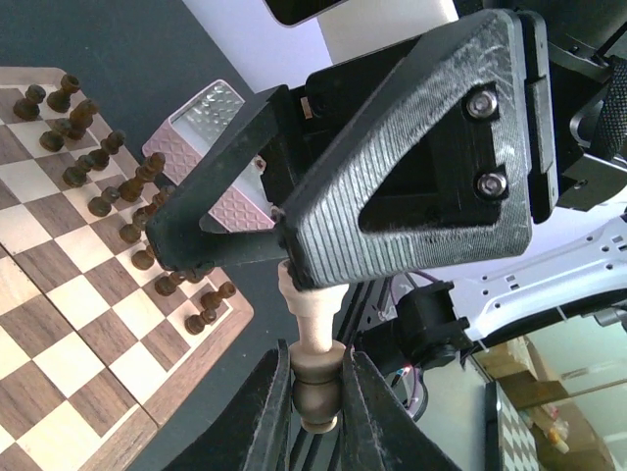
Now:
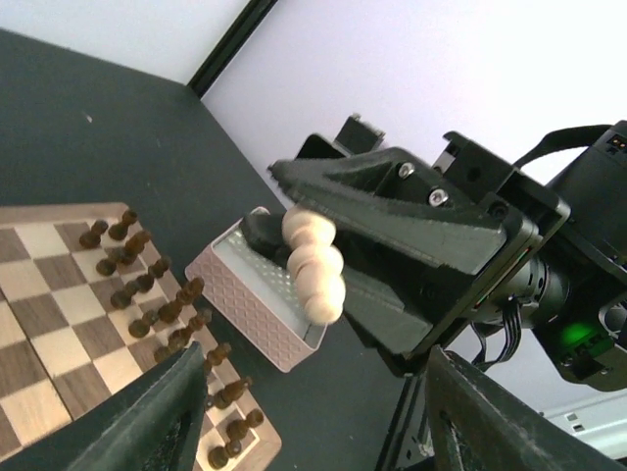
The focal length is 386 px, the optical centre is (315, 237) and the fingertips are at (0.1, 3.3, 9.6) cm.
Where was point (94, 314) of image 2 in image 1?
[47, 192]
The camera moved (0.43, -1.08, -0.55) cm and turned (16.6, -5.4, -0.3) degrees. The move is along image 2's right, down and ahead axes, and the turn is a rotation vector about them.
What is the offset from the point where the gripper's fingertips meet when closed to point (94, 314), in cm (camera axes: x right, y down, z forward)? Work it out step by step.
Same point in image 1: (47, 192)
Lens distortion: small, but the parallax is too slight for a reliable depth
Depth ≈ 29.6 cm
Right of the camera ≈ -17.1 cm
Down from the camera ≈ 5.9 cm
From the fingertips = (right, down, depth) - fingertips = (-17.1, 5.9, 29.6) - (0.1, 3.3, 9.6) = (-17.2, 2.6, 20.0) cm
Would closing now pinch that exact spot? no
